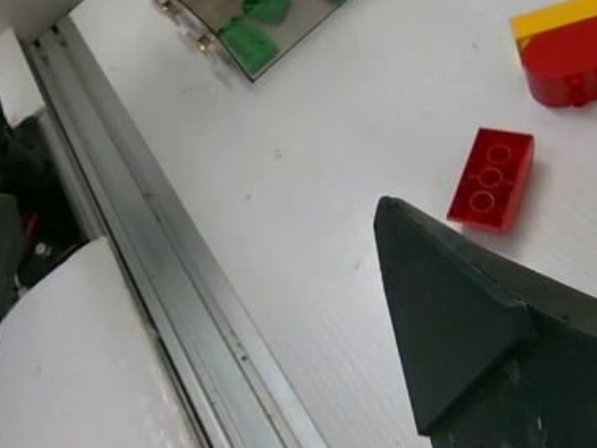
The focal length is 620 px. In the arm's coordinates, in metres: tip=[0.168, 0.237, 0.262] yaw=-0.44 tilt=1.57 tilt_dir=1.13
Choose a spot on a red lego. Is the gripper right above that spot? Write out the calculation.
Red lego: pixel (496, 174)
Going straight down, the gripper lands at: (444, 445)
Offset right in the image ≈ 0.065 m
Offset up in the image ≈ 0.134 m
Image right, in the arm's axes = (cos(yaw), sin(yaw)) = (cos(-0.44), sin(-0.44)) = (0.905, -0.426)
Image up, in the arm's axes = (-sin(yaw), cos(yaw)) = (0.426, 0.905)
Move = offset right * image right + offset up * image up = 0.065 * (0.905, -0.426) + 0.134 * (0.426, 0.905) = (0.116, 0.094) m
Goal = tip + move = (0.168, 0.237) + (0.116, 0.094) = (0.284, 0.331) m
Length of the move = sqrt(0.116^2 + 0.094^2) = 0.149 m
Lined up (within 0.02 m)? 0.149 >= 0.02, so no
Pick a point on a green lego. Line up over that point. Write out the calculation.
Green lego: pixel (246, 40)
Going straight down, the gripper lands at: (444, 445)
Offset right in the image ≈ -0.079 m
Offset up in the image ≈ 0.300 m
Image right, in the arm's axes = (cos(yaw), sin(yaw)) = (cos(-0.44), sin(-0.44)) = (0.905, -0.426)
Image up, in the arm's axes = (-sin(yaw), cos(yaw)) = (0.426, 0.905)
Move = offset right * image right + offset up * image up = -0.079 * (0.905, -0.426) + 0.300 * (0.426, 0.905) = (0.056, 0.305) m
Goal = tip + move = (0.168, 0.237) + (0.056, 0.305) = (0.224, 0.542) m
Length of the move = sqrt(0.056^2 + 0.305^2) = 0.310 m
Lined up already (within 0.02 m)? 0.310 >= 0.02, so no
